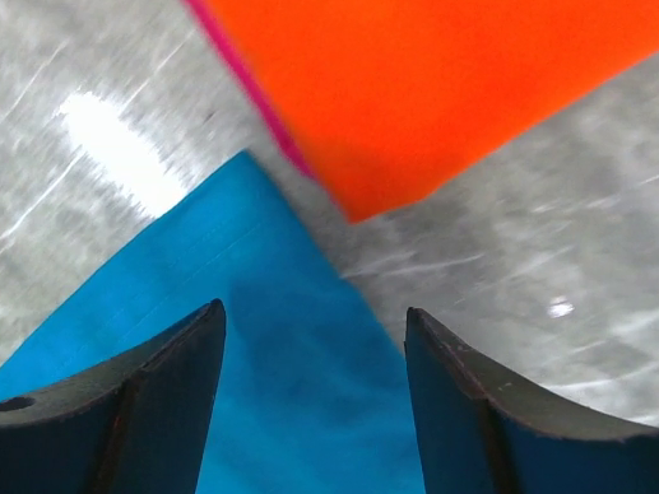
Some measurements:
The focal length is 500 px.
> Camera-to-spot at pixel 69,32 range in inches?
5.5
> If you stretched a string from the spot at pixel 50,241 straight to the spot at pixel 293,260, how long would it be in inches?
3.0
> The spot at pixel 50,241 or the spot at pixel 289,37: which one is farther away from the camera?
spot at pixel 50,241
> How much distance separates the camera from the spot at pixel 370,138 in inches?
4.1
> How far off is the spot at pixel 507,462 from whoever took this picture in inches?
2.5
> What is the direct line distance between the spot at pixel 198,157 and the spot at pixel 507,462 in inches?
4.7
